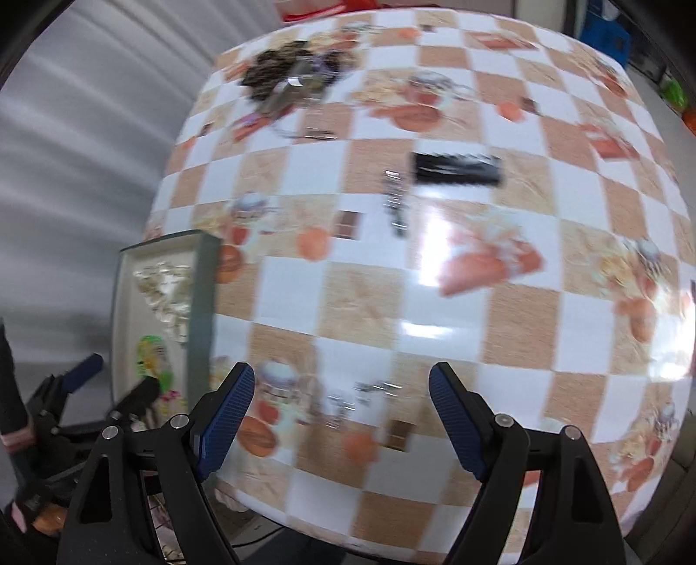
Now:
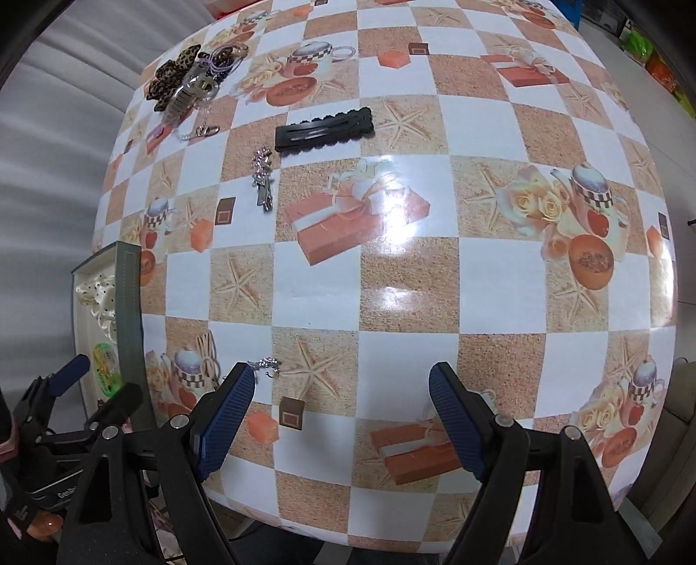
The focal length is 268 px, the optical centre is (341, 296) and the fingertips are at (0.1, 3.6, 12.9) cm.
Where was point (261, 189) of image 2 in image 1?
[392, 212]
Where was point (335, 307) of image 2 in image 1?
[460, 339]
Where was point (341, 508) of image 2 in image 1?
[419, 524]
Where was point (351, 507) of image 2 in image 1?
[430, 523]
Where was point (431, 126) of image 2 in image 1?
[546, 188]
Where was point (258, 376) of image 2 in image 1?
[369, 398]
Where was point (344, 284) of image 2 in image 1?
[471, 320]
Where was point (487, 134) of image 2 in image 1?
[584, 203]
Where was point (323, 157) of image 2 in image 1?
[455, 195]
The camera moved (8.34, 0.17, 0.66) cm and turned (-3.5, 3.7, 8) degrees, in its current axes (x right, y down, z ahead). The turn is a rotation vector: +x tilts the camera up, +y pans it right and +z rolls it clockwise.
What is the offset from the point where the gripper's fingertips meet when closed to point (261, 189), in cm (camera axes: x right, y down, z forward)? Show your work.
In image 1: (392, 212)
Lens distortion: too large to triangulate
Depth by eye ≈ 20.1 cm
Right of the camera ≈ -6.5 cm
Down from the camera ≈ -8.7 cm
From the fingertips = (right, down, depth) − fingertips = (-6.5, -8.7, 20.1) − (0.1, 3.6, 12.9) = (-6.6, -12.3, 7.2) cm
Between the fingers? no
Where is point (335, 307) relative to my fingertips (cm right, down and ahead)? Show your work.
In image 1: (460, 339)
Lens distortion: too large to triangulate
Depth by eye ≈ 18.2 cm
Right of the camera = (x − centre x) × depth ÷ focal length = (335 − 341) × 18.2 ÷ 268 = -0.4 cm
Down from the camera = (y − centre y) × depth ÷ focal length = (307 − 296) × 18.2 ÷ 268 = 0.7 cm
From the fingertips = (right, down, depth) − fingertips = (-0.4, 0.7, 18.2) − (0.1, 3.6, 12.9) = (-0.5, -2.9, 5.3) cm
Between the fingers? no
